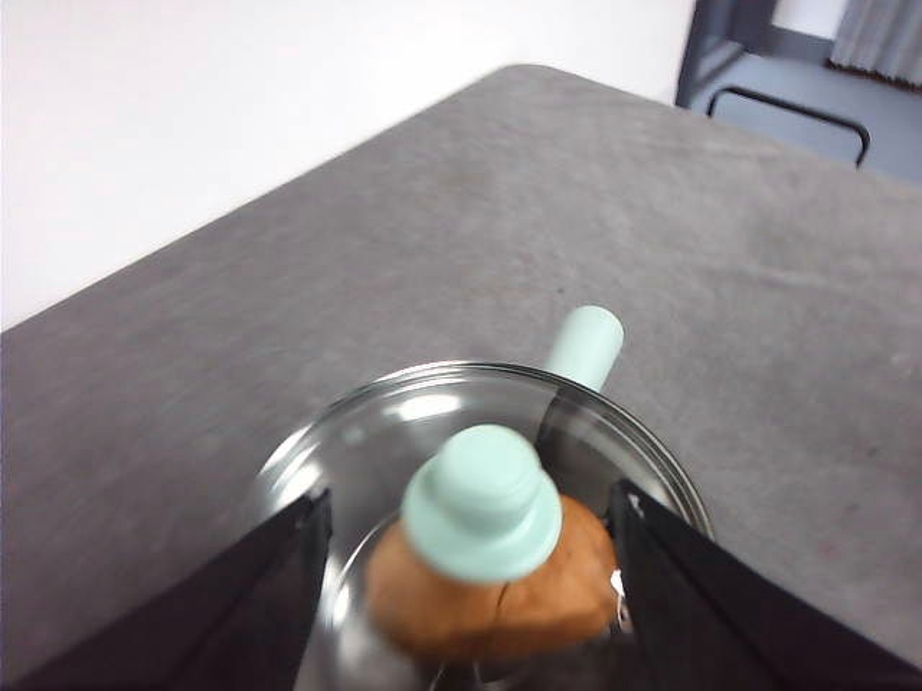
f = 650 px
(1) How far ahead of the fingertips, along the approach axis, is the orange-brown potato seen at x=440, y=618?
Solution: 61 mm
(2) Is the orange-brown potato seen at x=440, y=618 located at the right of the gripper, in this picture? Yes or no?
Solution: no
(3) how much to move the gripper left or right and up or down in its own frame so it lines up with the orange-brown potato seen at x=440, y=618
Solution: left: 11 mm, then down: 84 mm
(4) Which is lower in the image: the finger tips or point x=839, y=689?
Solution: point x=839, y=689
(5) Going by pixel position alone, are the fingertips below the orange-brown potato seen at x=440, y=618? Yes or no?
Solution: no
